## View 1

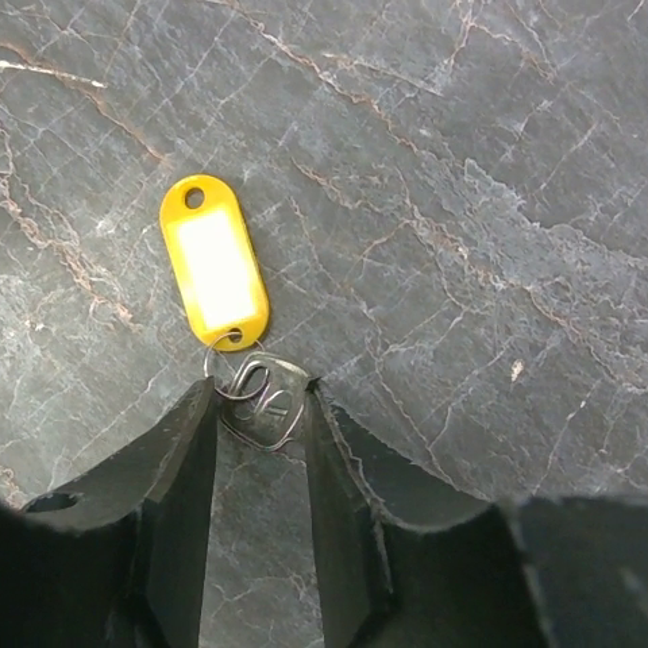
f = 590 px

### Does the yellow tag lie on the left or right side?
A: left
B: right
A

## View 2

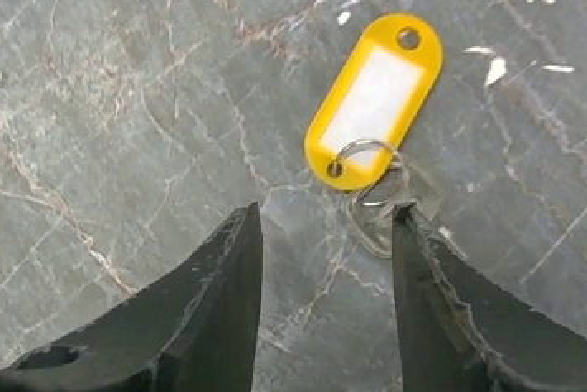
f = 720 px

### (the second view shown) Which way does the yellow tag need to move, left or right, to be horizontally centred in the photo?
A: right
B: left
B

